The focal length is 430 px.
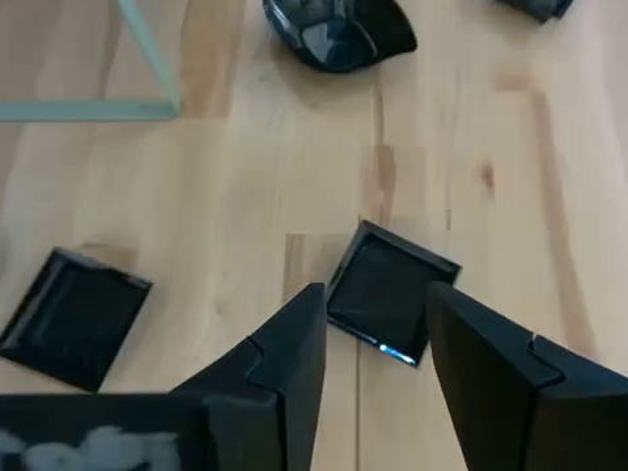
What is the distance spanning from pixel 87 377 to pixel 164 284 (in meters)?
0.060

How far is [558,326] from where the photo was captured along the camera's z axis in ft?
0.771

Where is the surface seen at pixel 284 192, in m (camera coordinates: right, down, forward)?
(-0.018, -0.027, 0.270)

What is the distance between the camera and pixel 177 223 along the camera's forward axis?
266 mm

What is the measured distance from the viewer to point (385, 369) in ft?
0.763

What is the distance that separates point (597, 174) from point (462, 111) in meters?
0.098

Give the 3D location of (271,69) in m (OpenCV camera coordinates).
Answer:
(-0.029, -0.117, 0.301)

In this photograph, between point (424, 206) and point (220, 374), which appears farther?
point (424, 206)

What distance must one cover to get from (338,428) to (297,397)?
174 mm

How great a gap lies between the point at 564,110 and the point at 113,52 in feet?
1.052

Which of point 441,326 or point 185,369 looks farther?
point 185,369

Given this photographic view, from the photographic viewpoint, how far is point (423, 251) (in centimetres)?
24.0

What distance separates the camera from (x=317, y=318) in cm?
8.5

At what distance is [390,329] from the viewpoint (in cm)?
23.1

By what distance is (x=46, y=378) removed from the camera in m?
0.238

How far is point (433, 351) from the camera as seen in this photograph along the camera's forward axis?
3.86 inches

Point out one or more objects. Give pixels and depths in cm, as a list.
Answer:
- square plate (380,308): 23.5 cm
